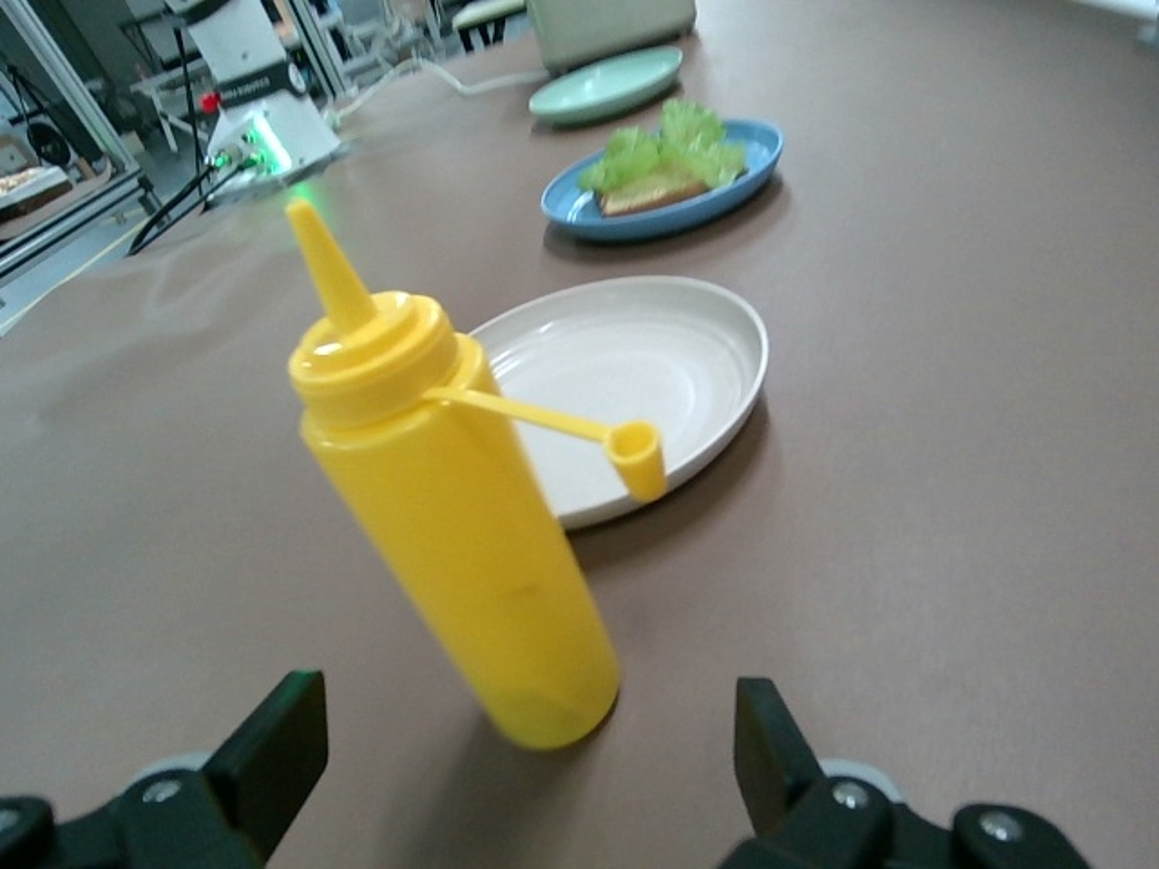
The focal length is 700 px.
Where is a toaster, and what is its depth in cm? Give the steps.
Location: (576, 31)
Edges: (536, 36), (674, 36)
Size in the image = 674 - 536 = 138 px
Real size ~ 21.2 cm
Distance from the camera = focal length * real size / size in the image = 700 * 21.2 / 138 = 107.5 cm
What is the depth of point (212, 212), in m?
1.024
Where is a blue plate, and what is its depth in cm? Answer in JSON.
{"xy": [569, 207], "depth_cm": 58.4}
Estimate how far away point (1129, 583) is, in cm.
21.8
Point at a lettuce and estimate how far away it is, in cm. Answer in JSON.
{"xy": [690, 149], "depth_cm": 54.1}
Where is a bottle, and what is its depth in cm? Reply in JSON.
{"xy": [431, 475], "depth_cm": 16.0}
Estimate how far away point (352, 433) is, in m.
0.156
